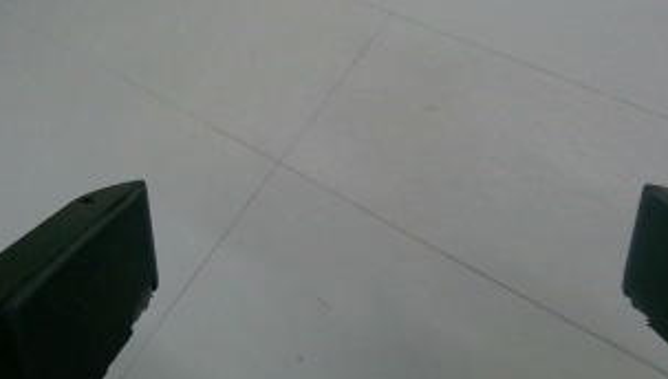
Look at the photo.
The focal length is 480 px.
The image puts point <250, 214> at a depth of 19.3 cm.
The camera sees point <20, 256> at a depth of 6.7 cm.
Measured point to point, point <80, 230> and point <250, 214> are 11.9 cm apart.
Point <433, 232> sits 17.9 cm from the camera.
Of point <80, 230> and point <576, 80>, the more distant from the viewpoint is point <576, 80>.
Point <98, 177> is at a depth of 21.0 cm.
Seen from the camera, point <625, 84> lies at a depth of 19.4 cm.
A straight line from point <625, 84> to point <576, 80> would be 1.9 cm long.
